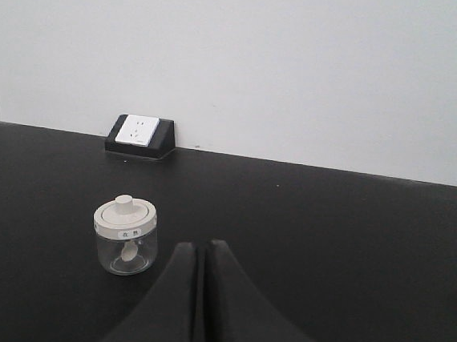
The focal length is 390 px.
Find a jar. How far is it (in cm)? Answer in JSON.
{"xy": [126, 220], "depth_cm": 49.7}
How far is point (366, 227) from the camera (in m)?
0.635
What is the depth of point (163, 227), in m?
0.634
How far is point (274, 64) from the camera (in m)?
0.808
